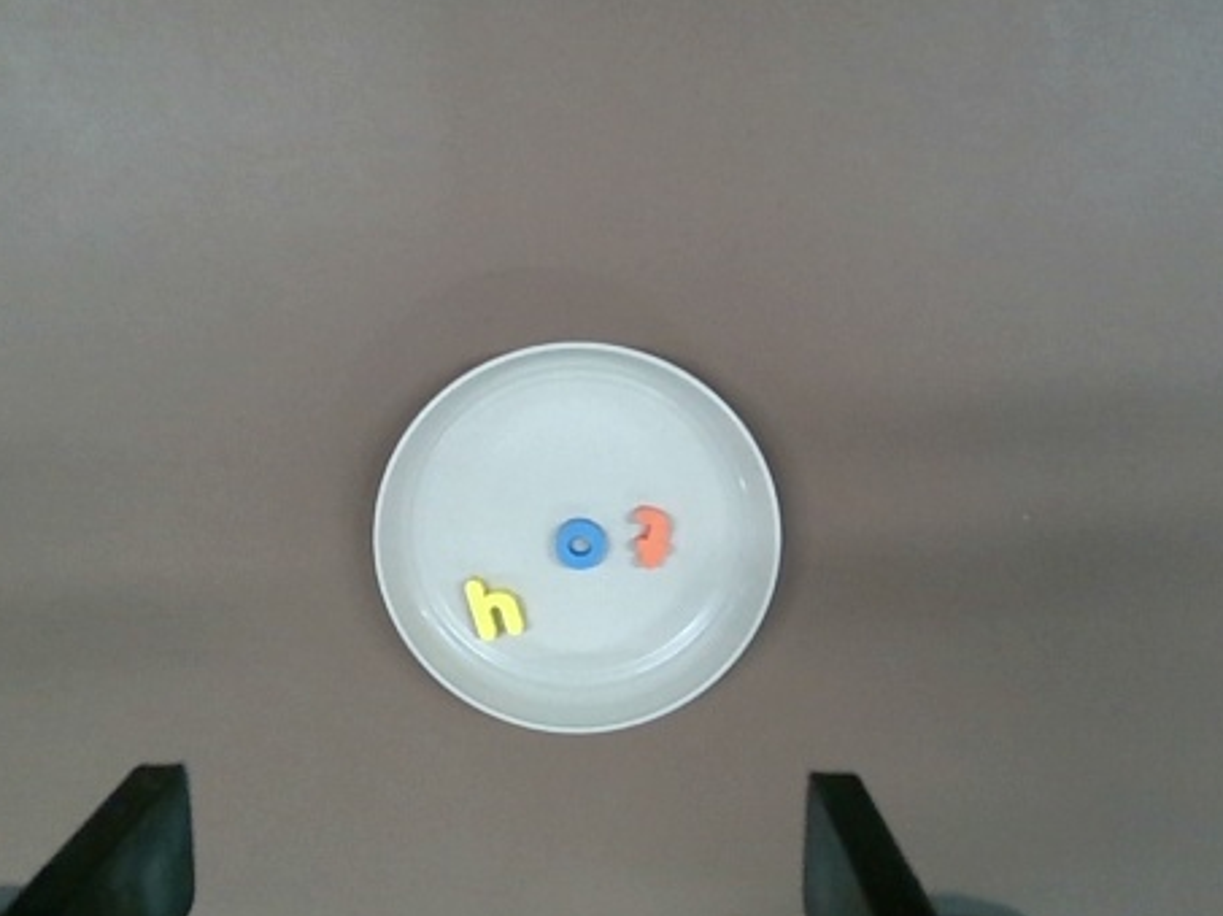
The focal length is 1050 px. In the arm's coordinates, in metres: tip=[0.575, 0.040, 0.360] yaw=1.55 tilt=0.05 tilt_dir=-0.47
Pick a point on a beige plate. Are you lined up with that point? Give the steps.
Beige plate: at (571, 425)
Spot straight below the gripper: (564, 417)
Gap right in the picture ≈ 0.003 m
Gap up in the picture ≈ -0.004 m
Picture right, in the arm's axes = (cos(yaw), sin(yaw)) = (cos(1.55), sin(1.55)) = (0.021, 1.000)
Picture up, in the arm's axes = (-sin(yaw), cos(yaw)) = (-1.000, 0.021)
Move = gap right · picture right + gap up · picture up = 0.003 · (0.021, 1.000) + (-0.004) · (-1.000, 0.021) = (0.004, 0.003) m
New position = tip + move = (0.575, 0.040) + (0.004, 0.003) = (0.579, 0.043) m
Length of the move = √(0.004² + 0.003²) = 0.005 m
Lined up (within 0.02 m)? 0.005 < 0.02, so yes
